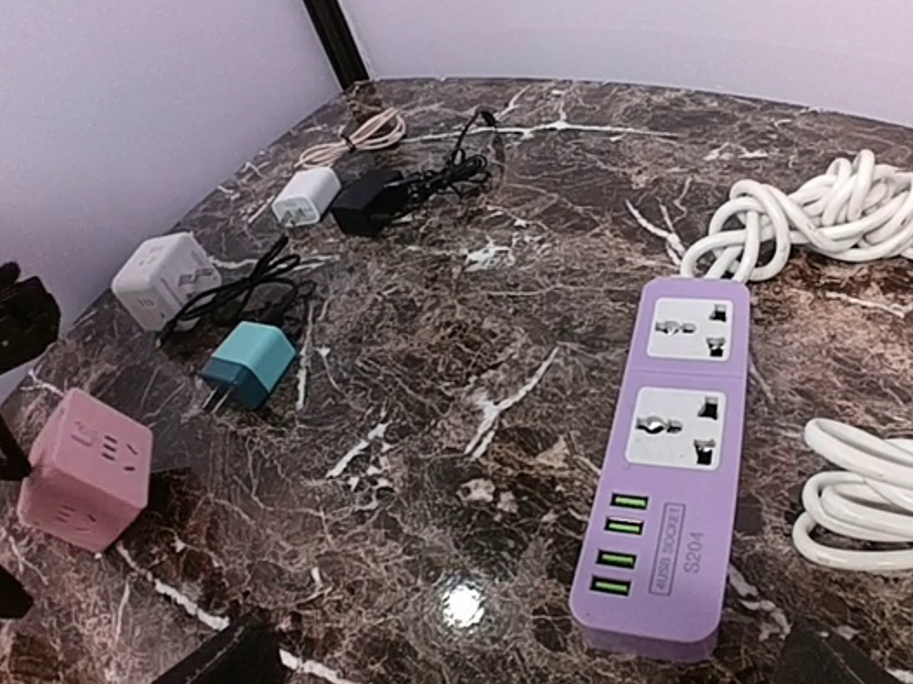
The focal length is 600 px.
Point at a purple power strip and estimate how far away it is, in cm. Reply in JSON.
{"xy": [653, 565], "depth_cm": 18.0}
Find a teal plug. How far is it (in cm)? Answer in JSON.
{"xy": [247, 365], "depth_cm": 30.5}
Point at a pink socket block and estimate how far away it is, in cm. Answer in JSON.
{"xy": [85, 490], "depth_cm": 23.9}
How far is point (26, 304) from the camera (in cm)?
16.8
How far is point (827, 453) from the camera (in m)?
0.175
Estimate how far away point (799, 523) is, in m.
0.198
